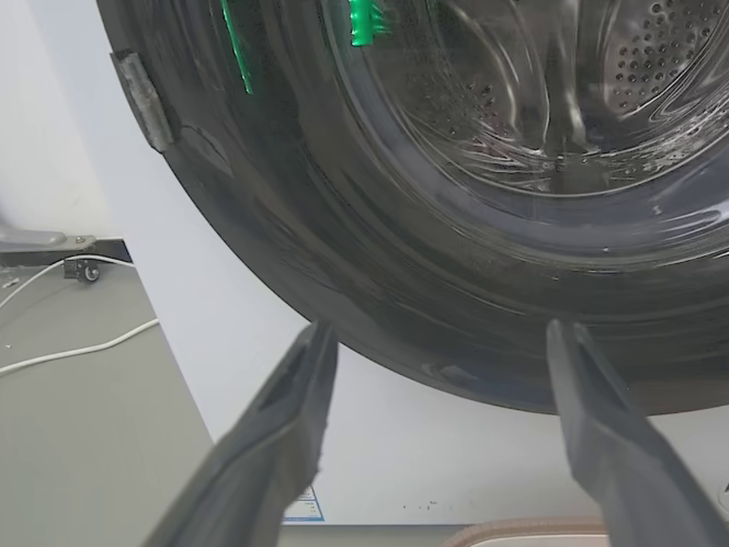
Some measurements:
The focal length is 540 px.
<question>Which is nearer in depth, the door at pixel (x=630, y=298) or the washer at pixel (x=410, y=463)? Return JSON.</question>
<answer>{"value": "door"}</answer>
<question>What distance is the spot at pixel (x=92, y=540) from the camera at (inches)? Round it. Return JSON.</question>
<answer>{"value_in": 24}</answer>
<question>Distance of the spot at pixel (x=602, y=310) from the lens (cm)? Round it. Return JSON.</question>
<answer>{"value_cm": 30}</answer>
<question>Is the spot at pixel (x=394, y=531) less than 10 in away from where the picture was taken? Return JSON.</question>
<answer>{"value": false}</answer>
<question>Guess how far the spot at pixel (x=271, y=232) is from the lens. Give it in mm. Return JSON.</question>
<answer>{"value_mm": 312}</answer>
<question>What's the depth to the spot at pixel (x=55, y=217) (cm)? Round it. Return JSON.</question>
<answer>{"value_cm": 113}</answer>
